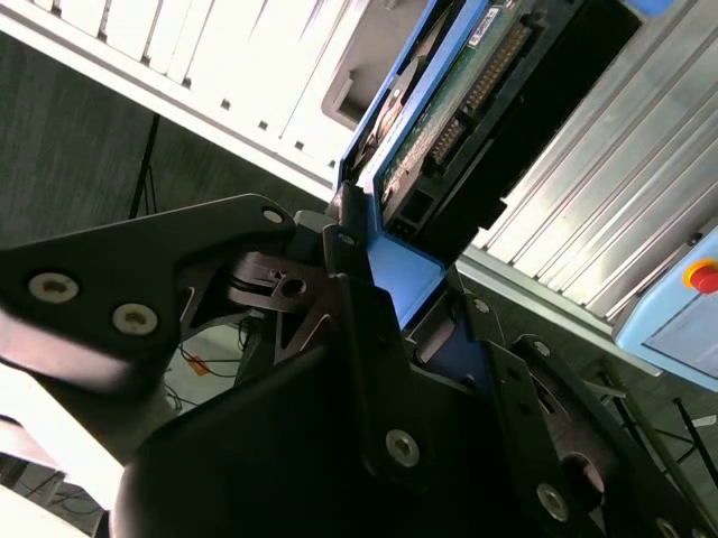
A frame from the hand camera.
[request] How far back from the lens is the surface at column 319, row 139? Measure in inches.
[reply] 17.4
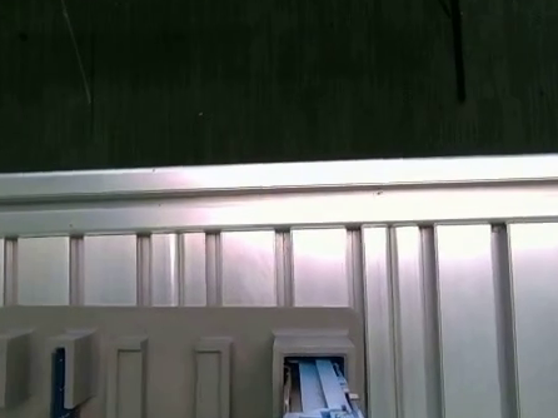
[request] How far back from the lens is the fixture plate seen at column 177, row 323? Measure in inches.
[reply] 10.2
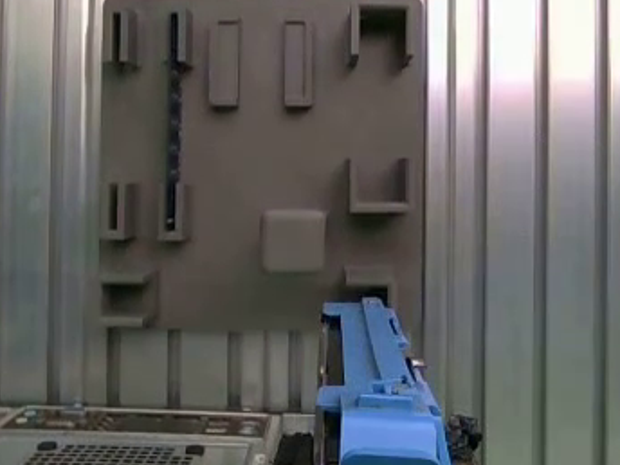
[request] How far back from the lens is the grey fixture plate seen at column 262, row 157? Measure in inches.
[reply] 17.8
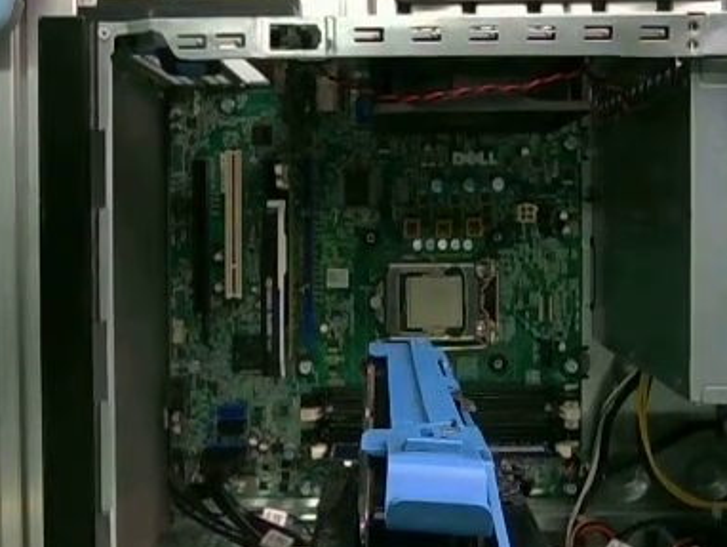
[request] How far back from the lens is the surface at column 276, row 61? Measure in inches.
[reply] 11.4
